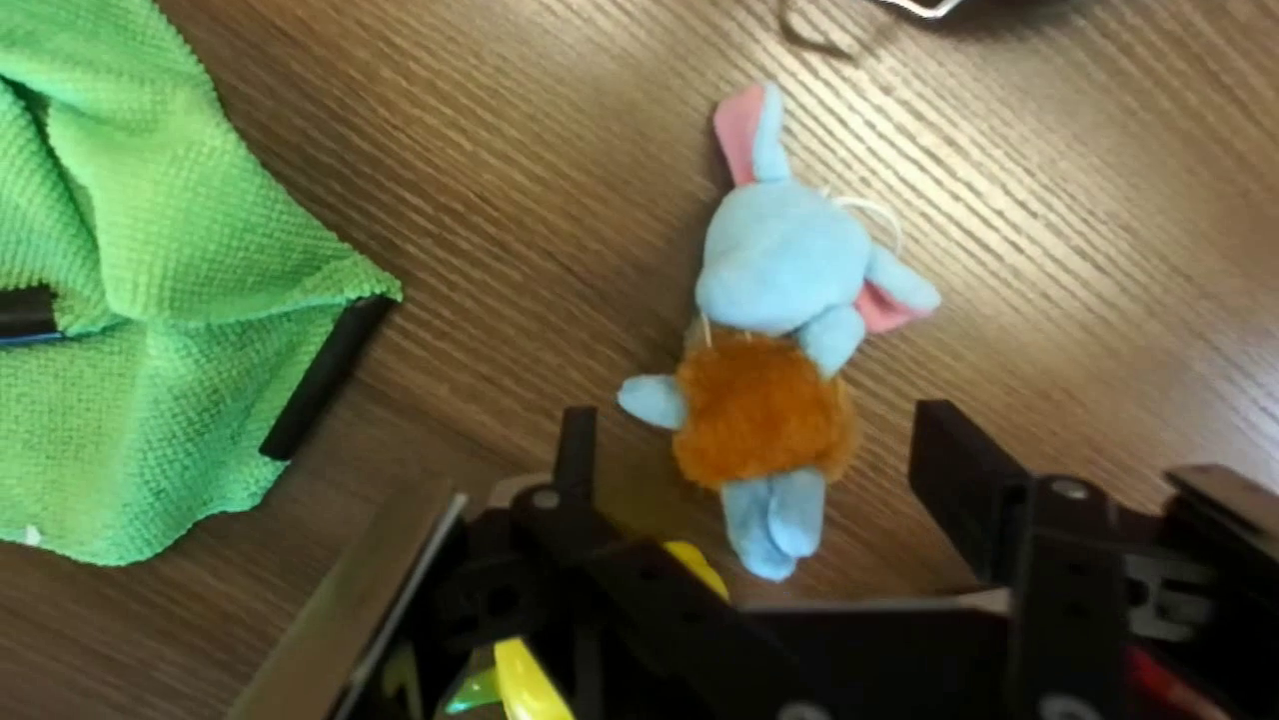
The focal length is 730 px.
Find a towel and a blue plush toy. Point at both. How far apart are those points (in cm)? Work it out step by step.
Towel: at (170, 301), depth ≈ 14.8 cm
Blue plush toy: at (784, 260), depth ≈ 15.7 cm
Difference in the image plane ≈ 12.6 cm
Depth difference = 15.7 − 14.8 = 0.9 cm
Distance = √(difference in the image plane² + depth difference²) = √(12.6² + 0.9²) = 12.6 cm
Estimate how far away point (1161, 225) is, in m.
0.196
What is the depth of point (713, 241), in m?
0.172
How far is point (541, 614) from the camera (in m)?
0.108
